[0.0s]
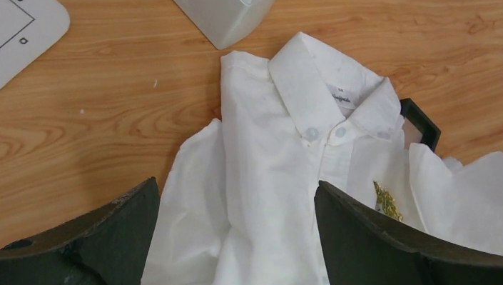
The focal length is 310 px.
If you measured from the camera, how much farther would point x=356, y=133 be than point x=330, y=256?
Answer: 0.197 meters.
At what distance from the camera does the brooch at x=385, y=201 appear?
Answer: 0.306 meters.
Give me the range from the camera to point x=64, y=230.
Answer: 0.083 meters.
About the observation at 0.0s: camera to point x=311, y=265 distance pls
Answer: 0.265 meters.
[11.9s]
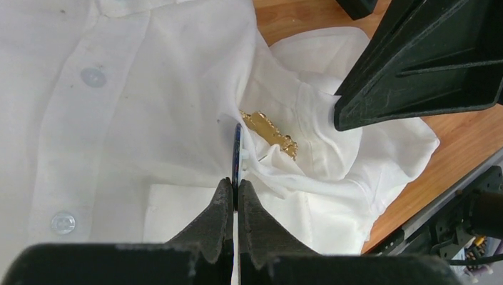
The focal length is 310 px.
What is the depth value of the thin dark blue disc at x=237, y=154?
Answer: 0.145 meters.
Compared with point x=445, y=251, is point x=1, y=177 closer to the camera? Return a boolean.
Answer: True
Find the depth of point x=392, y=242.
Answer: 0.375 meters.
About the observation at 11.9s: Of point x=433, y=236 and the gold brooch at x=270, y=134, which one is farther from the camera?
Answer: Point x=433, y=236.
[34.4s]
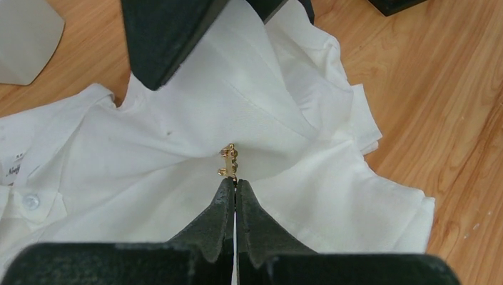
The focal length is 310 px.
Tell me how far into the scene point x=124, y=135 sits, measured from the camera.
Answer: 0.200 meters.
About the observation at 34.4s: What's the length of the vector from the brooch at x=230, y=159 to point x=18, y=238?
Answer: 0.181 meters.
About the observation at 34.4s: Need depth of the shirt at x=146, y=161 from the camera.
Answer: 0.194 meters.
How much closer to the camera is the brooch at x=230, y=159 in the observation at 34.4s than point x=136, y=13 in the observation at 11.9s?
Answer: 0.039 meters.
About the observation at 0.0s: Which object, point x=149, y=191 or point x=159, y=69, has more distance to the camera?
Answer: Point x=159, y=69.
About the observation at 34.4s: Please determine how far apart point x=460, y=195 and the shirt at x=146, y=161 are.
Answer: 0.233 meters.
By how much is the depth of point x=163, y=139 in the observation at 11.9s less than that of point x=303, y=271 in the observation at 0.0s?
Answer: 0.075 meters.
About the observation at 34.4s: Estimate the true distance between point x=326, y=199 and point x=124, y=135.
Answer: 0.140 meters.
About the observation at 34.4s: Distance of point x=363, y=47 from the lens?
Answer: 0.313 meters.
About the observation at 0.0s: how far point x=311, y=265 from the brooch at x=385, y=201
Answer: 0.102 meters.
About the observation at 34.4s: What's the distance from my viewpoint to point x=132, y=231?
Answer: 0.211 meters.
